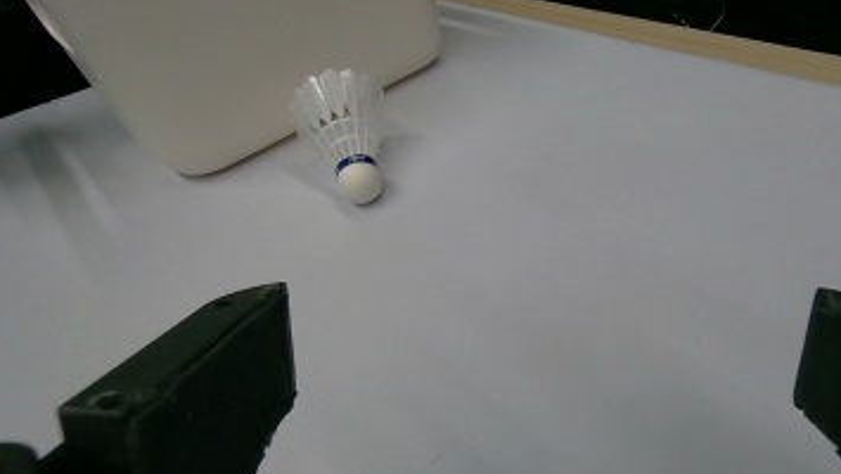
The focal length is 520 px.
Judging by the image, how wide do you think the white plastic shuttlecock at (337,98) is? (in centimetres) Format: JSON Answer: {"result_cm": 5.0}
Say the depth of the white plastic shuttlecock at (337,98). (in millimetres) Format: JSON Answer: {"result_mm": 311}
